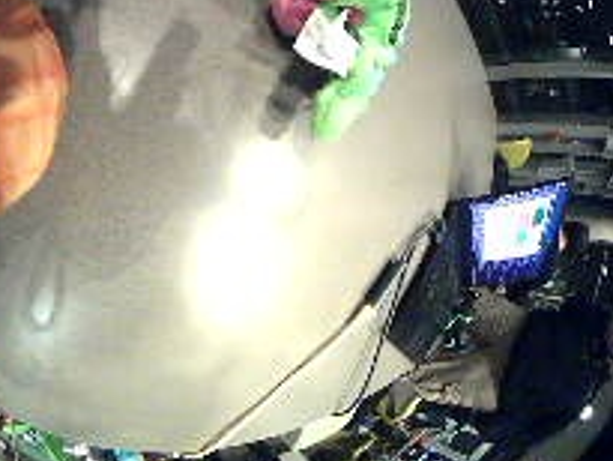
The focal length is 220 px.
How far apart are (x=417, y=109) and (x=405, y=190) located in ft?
0.347

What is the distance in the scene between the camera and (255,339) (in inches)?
6.68

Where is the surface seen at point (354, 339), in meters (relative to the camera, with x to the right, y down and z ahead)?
(0.060, 0.135, 0.268)

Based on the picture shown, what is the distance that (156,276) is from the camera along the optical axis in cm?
11.1

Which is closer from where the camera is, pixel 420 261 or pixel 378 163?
pixel 378 163

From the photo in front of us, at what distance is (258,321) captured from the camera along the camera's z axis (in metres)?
0.166

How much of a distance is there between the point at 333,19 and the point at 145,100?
0.119m

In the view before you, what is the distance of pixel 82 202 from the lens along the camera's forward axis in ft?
0.249

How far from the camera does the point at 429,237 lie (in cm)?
34.1

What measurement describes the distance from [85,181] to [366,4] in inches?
7.44

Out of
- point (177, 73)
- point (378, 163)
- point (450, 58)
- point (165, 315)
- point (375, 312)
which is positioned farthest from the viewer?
point (450, 58)

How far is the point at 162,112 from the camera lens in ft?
0.291

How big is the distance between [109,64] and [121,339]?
0.517 feet

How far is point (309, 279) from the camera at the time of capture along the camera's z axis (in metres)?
0.188

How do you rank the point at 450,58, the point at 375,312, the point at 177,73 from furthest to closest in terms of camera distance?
the point at 450,58 → the point at 375,312 → the point at 177,73

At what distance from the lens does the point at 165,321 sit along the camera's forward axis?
12.1 cm

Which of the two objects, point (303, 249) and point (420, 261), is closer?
point (303, 249)

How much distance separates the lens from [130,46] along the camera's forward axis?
6.5cm

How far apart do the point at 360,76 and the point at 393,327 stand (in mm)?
312

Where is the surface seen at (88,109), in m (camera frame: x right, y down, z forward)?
(-0.104, -0.052, 0.064)

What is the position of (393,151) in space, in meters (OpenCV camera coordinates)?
(0.095, -0.081, 0.225)

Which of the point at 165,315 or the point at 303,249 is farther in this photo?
the point at 303,249

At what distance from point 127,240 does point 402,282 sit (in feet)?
0.954
